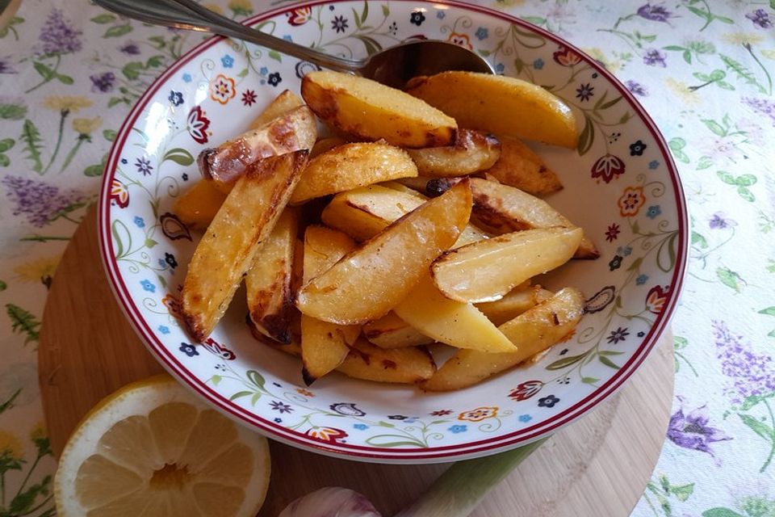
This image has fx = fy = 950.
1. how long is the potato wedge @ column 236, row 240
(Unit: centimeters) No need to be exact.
8 centimeters
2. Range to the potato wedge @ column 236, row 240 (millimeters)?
344 millimeters
